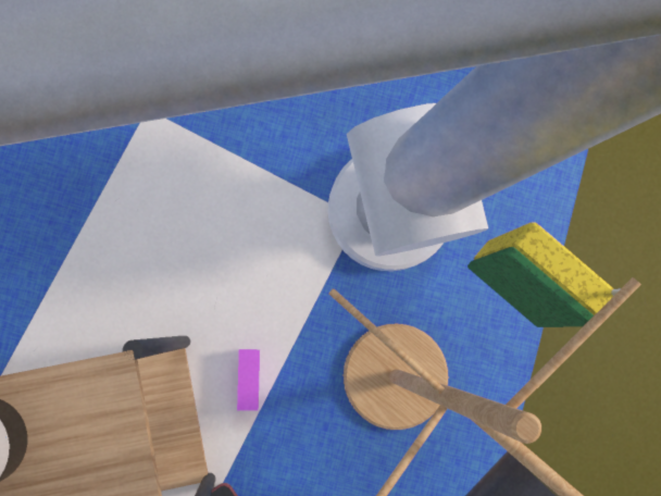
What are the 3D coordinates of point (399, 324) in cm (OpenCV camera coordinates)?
(7.6, 8.4, 90.1)

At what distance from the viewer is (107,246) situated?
897mm

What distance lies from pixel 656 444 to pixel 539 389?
0.870 ft

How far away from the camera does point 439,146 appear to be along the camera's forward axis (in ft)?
1.846

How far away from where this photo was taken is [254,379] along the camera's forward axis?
0.865 metres

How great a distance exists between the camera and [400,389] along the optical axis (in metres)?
0.892

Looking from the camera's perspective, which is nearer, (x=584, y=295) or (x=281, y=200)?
(x=584, y=295)

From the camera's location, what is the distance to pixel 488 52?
11.41 inches

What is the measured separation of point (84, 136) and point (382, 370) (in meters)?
0.419

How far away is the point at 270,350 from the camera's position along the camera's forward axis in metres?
0.898

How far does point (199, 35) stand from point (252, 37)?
0.020 meters

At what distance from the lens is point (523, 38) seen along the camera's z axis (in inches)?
11.08

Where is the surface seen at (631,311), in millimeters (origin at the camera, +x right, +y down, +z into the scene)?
(624, 132, 1701)

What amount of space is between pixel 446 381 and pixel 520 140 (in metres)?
0.475

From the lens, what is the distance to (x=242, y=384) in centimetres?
86.4

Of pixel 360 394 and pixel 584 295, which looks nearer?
pixel 584 295
